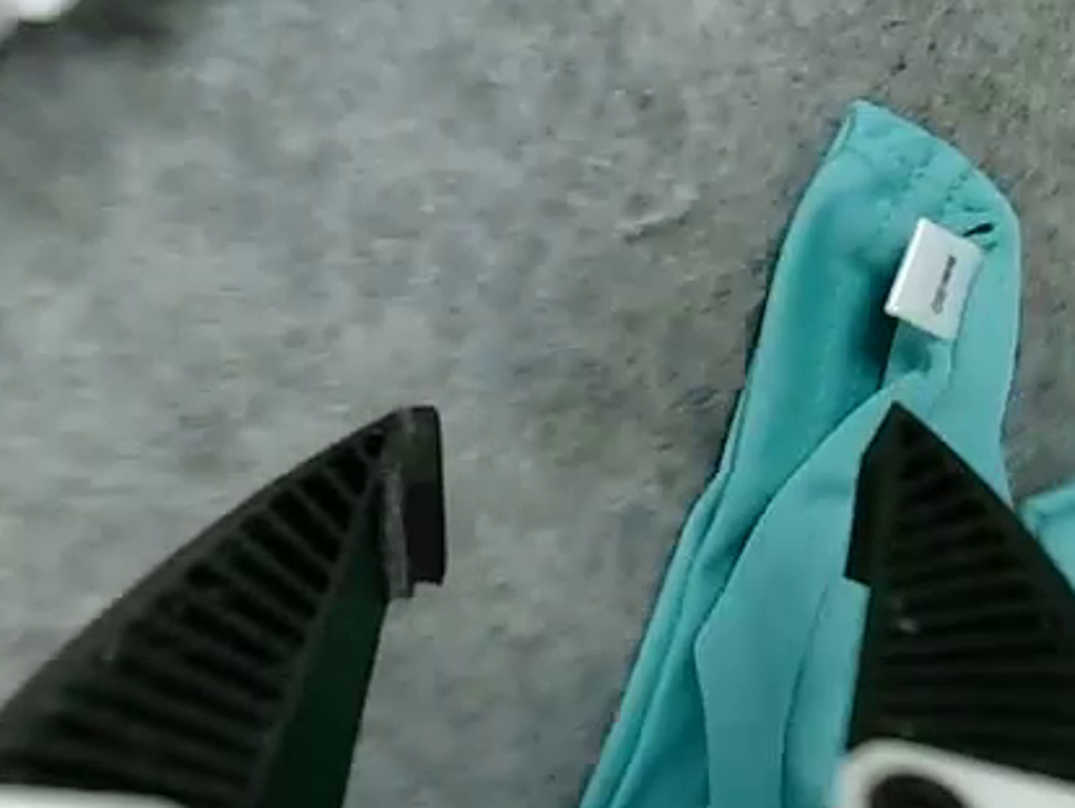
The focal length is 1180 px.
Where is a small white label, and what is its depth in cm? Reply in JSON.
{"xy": [941, 281], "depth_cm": 17.7}
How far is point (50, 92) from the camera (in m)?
0.158
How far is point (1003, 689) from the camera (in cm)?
8.8
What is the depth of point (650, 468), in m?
0.180
